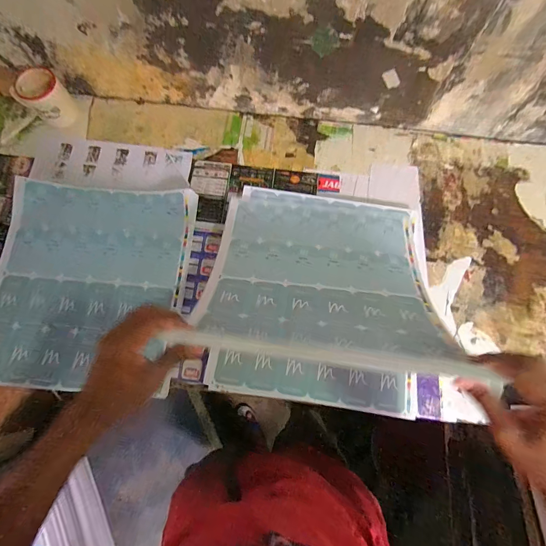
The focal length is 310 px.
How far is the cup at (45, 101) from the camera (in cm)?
66.8
